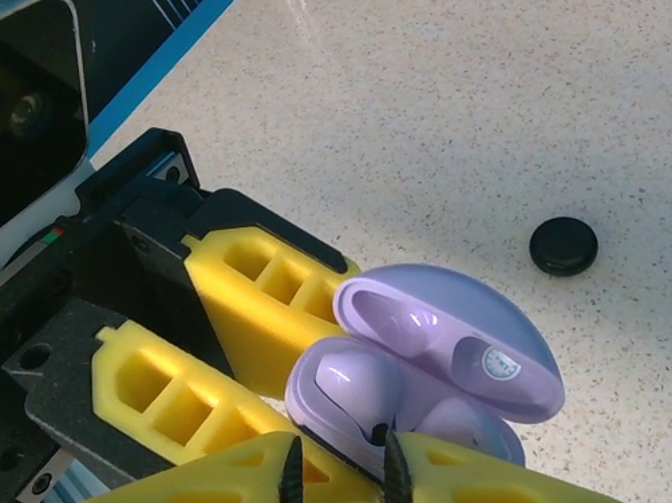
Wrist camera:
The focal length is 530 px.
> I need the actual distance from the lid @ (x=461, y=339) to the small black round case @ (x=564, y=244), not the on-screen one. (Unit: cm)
roughly 33 cm
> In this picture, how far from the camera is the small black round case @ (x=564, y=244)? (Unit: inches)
roughly 16 in
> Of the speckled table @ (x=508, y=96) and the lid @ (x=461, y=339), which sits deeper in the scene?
the speckled table
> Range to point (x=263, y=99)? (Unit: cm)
roughly 63 cm
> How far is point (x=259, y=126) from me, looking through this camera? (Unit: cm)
roughly 61 cm
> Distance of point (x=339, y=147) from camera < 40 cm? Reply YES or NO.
NO
